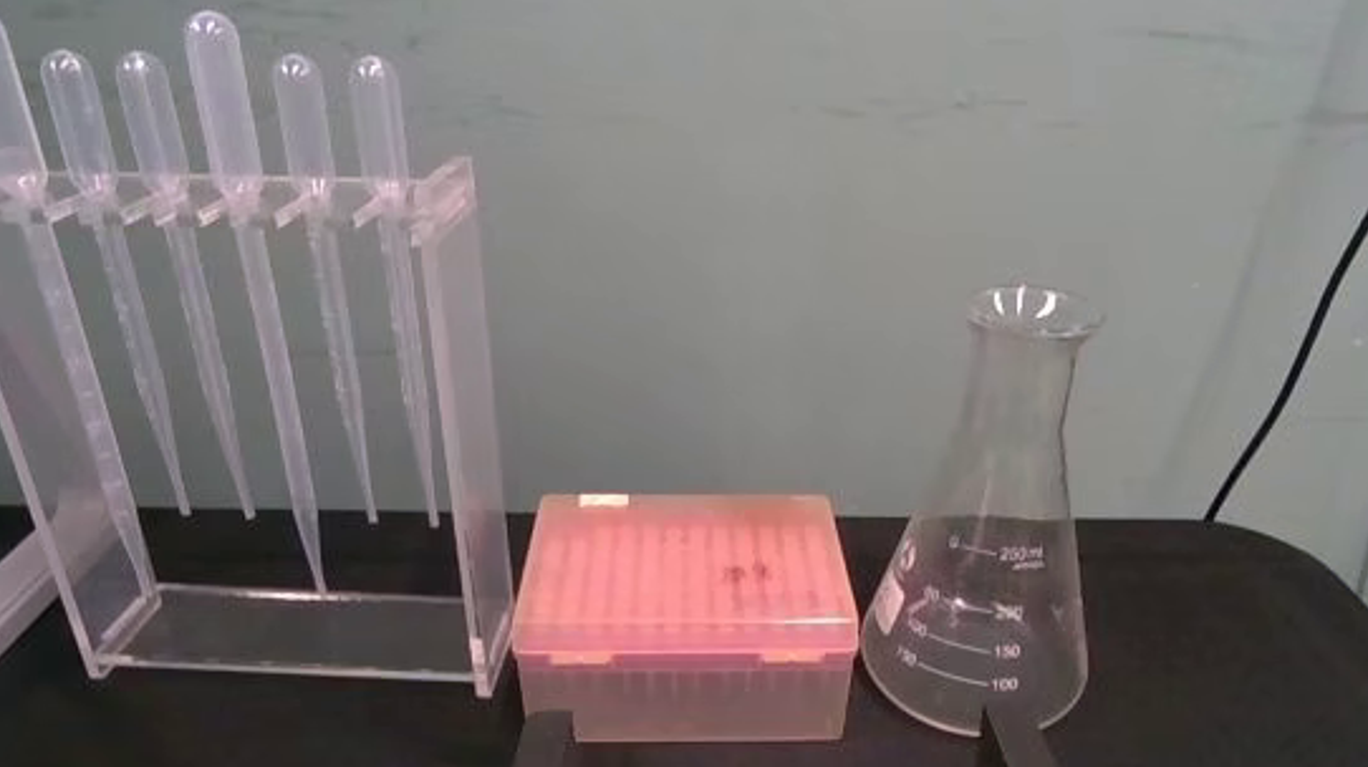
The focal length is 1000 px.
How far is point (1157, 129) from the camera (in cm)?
69.1
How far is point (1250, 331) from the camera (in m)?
0.77
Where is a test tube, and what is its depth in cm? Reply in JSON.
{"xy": [208, 36], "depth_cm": 27.4}
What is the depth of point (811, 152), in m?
0.69
